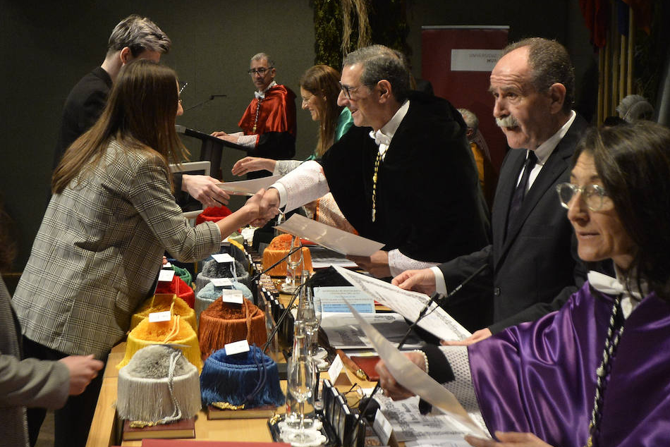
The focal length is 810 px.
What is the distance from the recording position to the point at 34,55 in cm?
751

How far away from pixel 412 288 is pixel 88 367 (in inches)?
43.0

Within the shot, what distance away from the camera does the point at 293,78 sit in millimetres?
7946

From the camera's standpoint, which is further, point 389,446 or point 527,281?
point 527,281

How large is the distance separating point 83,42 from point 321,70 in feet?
12.0

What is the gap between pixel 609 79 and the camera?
23.0ft

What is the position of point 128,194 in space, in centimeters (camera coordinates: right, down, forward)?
(-58, -8, 225)

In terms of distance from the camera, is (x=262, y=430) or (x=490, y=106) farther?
(x=490, y=106)

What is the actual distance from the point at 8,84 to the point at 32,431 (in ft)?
19.1

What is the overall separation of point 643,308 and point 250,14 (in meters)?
6.93

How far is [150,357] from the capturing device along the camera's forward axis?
187 cm

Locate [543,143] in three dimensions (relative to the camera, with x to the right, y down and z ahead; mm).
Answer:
(572, -221, 2242)

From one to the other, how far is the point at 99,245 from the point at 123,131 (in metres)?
0.35

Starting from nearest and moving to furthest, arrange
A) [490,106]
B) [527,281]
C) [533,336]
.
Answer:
[533,336], [527,281], [490,106]

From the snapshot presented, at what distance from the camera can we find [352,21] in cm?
747

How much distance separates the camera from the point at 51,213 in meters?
2.33

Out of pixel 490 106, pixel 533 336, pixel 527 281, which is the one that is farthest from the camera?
pixel 490 106

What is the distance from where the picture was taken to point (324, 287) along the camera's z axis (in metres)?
2.63

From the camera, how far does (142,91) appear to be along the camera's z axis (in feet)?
7.53

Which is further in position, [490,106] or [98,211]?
[490,106]

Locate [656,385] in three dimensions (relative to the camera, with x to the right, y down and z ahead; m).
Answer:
(0.50, 0.25, 1.30)

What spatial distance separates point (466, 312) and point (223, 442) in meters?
1.32

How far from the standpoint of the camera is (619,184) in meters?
1.33
